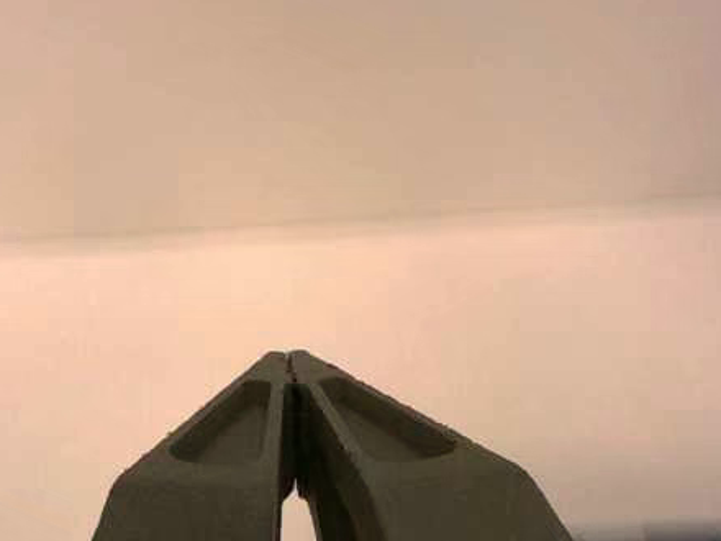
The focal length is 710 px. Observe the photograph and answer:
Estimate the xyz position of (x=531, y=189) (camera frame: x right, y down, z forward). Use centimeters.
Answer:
(16.5, -8.1, 73.8)

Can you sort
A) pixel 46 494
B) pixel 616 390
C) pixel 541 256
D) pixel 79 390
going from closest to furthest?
pixel 46 494 < pixel 79 390 < pixel 616 390 < pixel 541 256

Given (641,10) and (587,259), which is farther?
(587,259)

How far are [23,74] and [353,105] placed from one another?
273mm

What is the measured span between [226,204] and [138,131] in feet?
0.379

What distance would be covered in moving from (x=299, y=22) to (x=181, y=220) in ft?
0.732

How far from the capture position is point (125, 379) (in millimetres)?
579

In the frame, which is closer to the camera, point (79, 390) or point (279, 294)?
point (79, 390)

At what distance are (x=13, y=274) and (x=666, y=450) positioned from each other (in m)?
0.588

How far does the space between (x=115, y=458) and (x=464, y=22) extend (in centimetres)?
44.2

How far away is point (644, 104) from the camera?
0.690 m

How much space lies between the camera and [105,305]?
2.078 feet

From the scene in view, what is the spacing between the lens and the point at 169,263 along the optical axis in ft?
2.234

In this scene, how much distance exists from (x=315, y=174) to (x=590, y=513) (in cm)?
35.5

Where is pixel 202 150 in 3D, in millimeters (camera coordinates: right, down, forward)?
(-140, -106, 610)

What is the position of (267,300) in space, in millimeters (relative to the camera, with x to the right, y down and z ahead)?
(-89, 28, 663)

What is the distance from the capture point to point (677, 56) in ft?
2.164

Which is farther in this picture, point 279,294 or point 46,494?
point 279,294

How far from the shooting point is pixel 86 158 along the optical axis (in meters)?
0.586

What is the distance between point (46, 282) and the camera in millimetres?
642

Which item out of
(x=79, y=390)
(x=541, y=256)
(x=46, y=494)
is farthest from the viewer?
(x=541, y=256)

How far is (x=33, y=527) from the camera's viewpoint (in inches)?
18.94

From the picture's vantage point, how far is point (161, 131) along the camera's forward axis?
1.924ft
